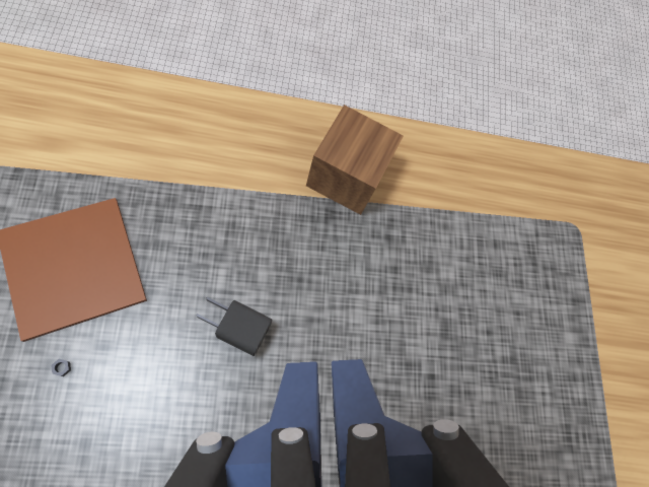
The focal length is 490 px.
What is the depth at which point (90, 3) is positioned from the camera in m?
1.354

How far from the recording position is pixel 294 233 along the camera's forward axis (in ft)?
1.208

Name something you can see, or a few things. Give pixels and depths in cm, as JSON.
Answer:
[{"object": "tile", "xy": [69, 268], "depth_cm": 33.2}, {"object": "plug", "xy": [240, 327], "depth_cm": 31.8}, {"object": "nut", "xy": [57, 364], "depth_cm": 31.3}, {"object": "cube", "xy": [352, 159], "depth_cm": 34.0}]

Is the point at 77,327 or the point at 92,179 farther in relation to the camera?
the point at 92,179

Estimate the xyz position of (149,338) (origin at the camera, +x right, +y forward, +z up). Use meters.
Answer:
(-0.117, 0.329, -0.063)

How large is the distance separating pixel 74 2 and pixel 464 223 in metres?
1.398

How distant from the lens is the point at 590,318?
381 mm

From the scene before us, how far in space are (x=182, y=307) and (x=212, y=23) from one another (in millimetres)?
1262

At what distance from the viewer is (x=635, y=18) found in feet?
5.397

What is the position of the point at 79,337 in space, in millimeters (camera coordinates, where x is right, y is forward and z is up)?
(-160, 323, -61)

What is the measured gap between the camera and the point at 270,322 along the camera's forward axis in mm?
322

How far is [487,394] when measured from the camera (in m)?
0.350

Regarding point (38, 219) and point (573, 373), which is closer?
point (38, 219)

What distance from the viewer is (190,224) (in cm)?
35.9

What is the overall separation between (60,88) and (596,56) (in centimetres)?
166.2

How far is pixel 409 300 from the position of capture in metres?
0.364

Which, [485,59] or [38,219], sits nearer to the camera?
[38,219]

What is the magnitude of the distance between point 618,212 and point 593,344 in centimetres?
11.9
